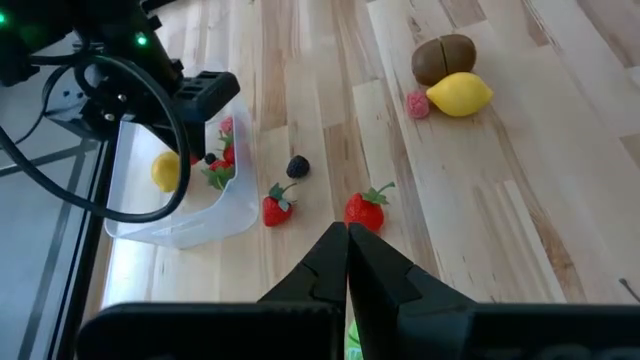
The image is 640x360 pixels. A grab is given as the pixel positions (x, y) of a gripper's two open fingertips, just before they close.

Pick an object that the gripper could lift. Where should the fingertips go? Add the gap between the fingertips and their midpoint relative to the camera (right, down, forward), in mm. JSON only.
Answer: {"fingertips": [[332, 207], [405, 217]], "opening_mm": 72, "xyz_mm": [43, 28, 313]}

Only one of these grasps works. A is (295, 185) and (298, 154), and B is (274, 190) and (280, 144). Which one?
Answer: A

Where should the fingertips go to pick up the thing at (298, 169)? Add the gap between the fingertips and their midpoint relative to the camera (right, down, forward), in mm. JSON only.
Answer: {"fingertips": [[292, 151], [306, 188]], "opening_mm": 53, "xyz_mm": [-26, -15, 360]}

